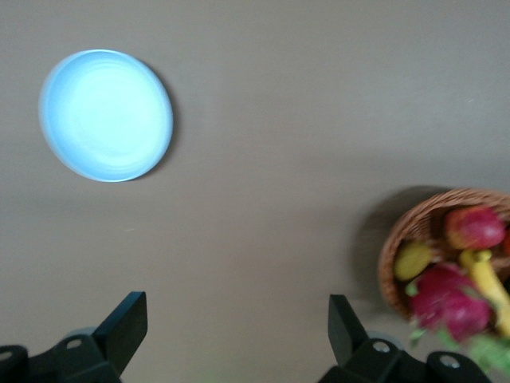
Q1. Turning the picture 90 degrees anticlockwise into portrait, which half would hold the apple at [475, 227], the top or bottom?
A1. top

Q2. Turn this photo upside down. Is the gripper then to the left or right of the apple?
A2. right

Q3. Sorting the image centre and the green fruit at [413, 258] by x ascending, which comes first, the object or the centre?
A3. the centre

